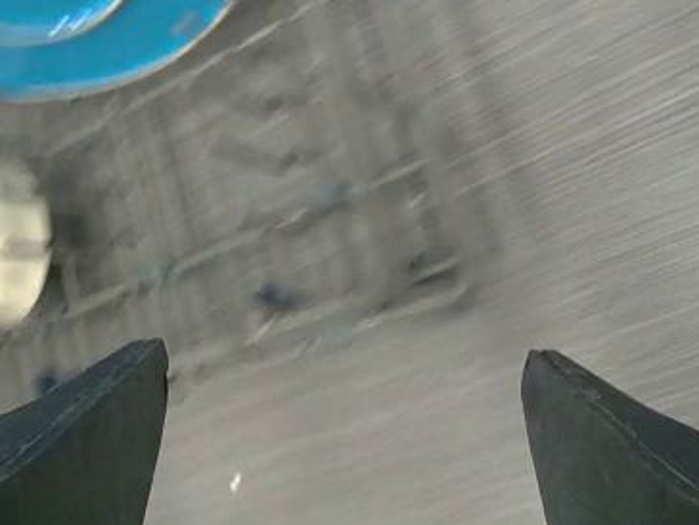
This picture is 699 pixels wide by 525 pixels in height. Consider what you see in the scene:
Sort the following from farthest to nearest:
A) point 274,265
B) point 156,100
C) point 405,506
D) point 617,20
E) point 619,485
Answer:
1. point 156,100
2. point 274,265
3. point 405,506
4. point 617,20
5. point 619,485

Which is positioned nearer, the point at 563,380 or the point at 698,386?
the point at 563,380

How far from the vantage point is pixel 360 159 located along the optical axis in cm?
36.6

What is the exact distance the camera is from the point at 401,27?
360 mm

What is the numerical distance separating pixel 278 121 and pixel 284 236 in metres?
0.059

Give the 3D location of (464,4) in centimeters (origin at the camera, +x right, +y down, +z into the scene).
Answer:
(5.3, -11.9, 34.8)

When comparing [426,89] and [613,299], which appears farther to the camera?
[426,89]

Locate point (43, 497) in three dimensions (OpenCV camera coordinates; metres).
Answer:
(-0.038, 0.029, 0.092)

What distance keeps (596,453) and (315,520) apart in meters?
0.287

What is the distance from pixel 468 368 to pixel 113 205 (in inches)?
8.67

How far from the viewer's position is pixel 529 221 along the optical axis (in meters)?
0.332

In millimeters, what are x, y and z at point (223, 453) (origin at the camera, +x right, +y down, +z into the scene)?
(-66, 100, 391)

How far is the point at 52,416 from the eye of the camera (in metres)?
0.102

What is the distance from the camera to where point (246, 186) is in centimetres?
39.2

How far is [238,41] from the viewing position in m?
0.391

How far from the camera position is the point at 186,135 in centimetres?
40.8

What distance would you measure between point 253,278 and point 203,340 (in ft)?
0.147

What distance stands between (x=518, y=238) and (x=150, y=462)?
0.228 meters

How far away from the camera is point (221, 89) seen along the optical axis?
1.314 ft

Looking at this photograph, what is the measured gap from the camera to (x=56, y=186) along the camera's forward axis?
0.436m

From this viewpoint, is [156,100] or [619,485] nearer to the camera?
[619,485]

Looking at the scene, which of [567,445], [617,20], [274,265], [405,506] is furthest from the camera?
[274,265]
